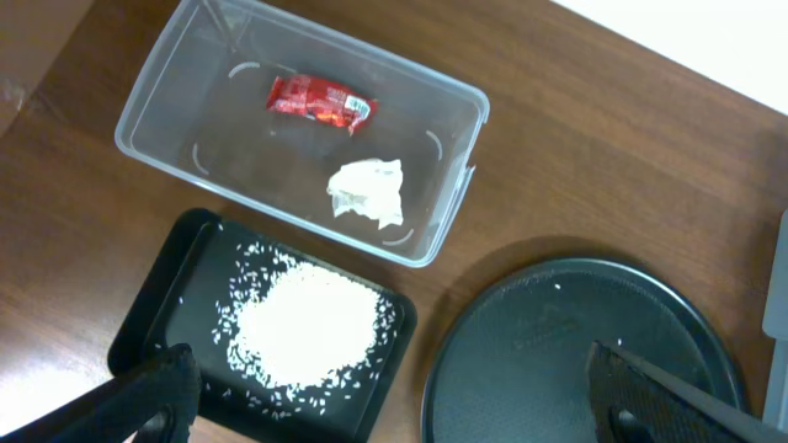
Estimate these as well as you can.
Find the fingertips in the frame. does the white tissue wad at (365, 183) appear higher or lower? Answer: higher
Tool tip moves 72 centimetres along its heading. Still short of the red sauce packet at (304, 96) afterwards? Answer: no
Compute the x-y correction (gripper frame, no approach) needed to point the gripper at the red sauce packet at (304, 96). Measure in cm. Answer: 10.2 to the left / 0.2 up
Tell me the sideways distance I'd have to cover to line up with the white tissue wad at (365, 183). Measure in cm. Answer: 3.3 to the left
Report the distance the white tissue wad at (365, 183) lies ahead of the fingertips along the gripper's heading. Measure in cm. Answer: 33.7
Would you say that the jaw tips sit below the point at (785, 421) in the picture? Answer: no
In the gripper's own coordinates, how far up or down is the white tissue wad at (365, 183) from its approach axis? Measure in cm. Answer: 8.2 down
